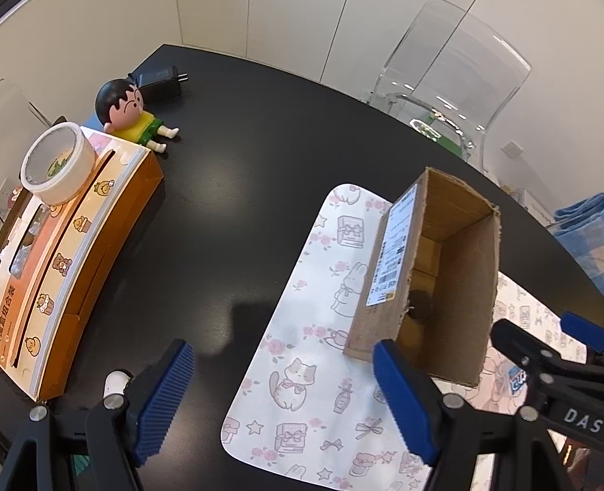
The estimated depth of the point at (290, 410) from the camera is 30 centimetres.
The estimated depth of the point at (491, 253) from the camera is 26 centimetres.
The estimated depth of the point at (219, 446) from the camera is 27 centimetres.
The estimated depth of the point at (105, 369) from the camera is 27 centimetres.
